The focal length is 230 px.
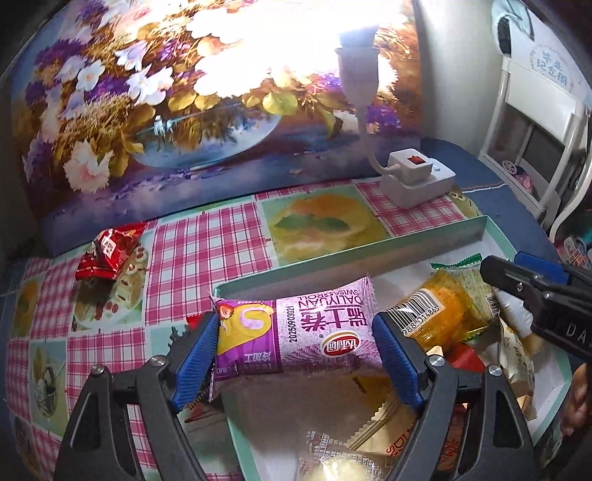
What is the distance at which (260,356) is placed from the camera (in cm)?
9.2

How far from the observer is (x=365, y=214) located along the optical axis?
23.8 centimetres

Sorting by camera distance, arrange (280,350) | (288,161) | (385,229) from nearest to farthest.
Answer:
(280,350)
(385,229)
(288,161)

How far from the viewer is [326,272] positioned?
17.0 centimetres

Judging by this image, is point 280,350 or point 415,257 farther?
point 415,257

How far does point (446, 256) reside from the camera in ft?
0.637

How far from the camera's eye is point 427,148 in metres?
0.367

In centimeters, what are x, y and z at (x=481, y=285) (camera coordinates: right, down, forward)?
(16.1, 3.6, 14.6)

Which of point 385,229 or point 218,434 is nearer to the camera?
point 218,434

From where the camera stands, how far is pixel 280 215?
0.782 ft

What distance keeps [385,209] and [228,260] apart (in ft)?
0.581

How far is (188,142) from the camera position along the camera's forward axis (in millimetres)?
211

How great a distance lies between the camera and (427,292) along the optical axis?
12.3 cm

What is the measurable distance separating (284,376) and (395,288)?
12.4 cm

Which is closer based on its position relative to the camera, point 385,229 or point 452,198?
point 385,229

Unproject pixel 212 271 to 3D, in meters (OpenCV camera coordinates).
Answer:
(-0.075, 0.027, 0.194)

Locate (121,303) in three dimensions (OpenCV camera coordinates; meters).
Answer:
(-0.171, 0.059, 0.168)

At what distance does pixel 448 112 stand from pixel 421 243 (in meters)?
0.397

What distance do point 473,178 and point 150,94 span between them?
0.490 metres

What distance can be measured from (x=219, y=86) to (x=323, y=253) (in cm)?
20.3

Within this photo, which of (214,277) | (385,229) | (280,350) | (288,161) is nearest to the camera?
(280,350)

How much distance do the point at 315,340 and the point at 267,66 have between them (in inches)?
9.80

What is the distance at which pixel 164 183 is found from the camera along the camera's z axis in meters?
0.226
